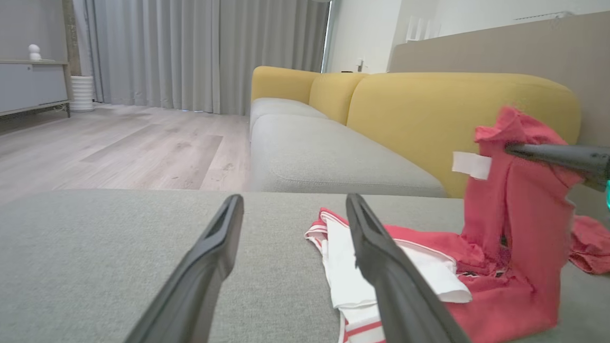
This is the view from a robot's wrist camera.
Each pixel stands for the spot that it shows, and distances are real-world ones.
Straight-line distance, pixel <363, 121> to pixel <320, 56>: 2.46 m.
Pixel <216, 272> and pixel <31, 86> are 2.79 m apart.
Looking through the camera, pixel <127, 149> is about 1.69 m away.
